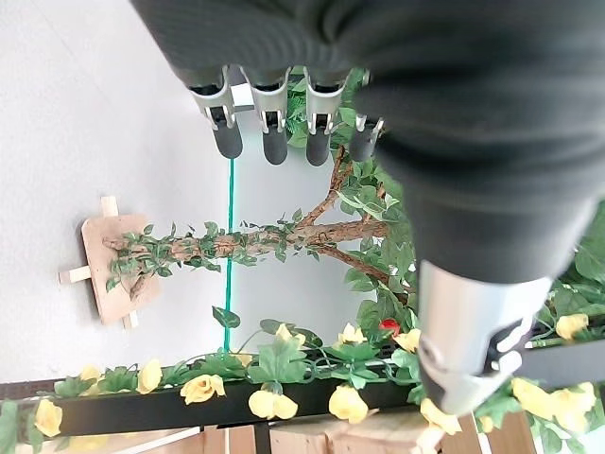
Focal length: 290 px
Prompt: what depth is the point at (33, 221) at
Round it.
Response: Around 68 cm.

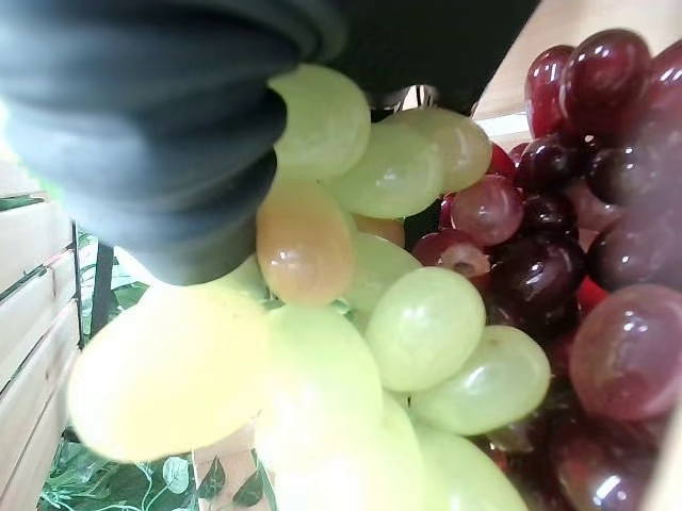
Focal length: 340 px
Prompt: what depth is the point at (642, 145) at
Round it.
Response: Around 9 cm.

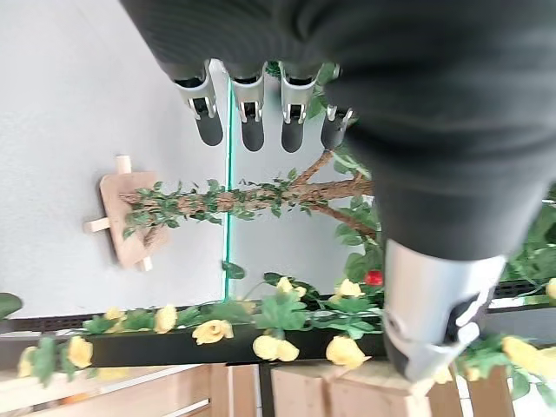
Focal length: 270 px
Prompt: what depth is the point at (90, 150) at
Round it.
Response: Around 84 cm.

